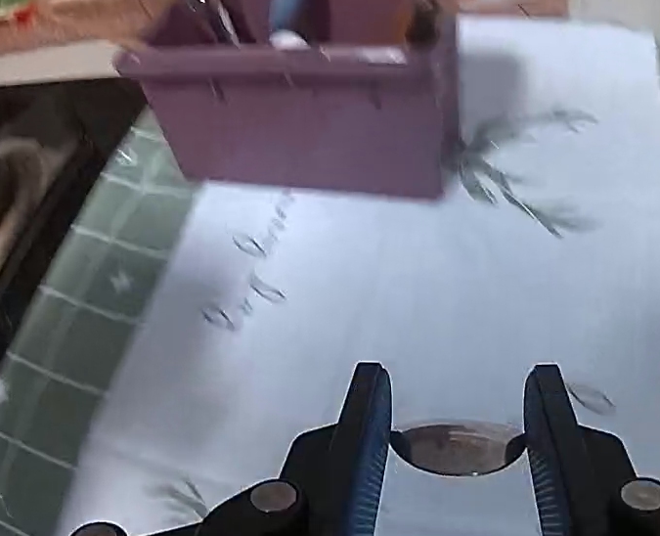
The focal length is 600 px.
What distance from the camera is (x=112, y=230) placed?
0.386 meters

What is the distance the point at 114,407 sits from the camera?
31.2cm

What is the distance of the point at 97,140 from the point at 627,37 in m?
0.429

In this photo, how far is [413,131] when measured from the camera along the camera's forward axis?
0.307 m

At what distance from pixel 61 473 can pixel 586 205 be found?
0.332 metres

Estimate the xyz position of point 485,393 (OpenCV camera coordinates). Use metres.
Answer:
(0.071, 0.059, 0.271)

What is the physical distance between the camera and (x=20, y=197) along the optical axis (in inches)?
17.29

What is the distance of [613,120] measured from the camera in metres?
0.356

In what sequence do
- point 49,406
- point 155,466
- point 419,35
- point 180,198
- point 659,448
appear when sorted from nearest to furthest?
point 659,448 < point 419,35 < point 155,466 < point 49,406 < point 180,198

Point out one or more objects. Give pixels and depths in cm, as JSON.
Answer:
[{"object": "worktop", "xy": [419, 304], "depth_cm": 30.9}]

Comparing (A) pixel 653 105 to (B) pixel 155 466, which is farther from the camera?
(A) pixel 653 105

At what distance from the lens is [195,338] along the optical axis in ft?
1.078

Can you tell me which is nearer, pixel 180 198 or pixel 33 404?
pixel 33 404

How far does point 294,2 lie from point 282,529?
0.309 metres

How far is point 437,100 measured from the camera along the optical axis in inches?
11.40

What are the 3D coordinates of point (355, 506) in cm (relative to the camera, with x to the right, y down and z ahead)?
(0.3, 3.4, 8.2)

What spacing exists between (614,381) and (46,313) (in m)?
0.329

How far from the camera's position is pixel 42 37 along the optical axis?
0.604 m
